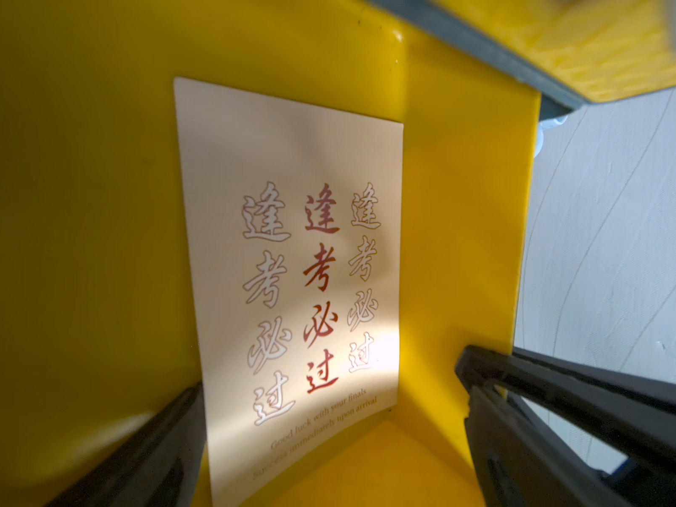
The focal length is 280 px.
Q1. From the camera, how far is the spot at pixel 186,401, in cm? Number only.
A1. 8.9

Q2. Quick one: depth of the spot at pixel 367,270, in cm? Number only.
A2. 12.4

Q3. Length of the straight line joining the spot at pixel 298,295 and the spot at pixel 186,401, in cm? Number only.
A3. 4.6

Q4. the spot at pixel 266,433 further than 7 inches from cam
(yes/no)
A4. no

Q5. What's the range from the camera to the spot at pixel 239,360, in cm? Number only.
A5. 9.6

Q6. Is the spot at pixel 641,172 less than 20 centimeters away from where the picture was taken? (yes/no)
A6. no

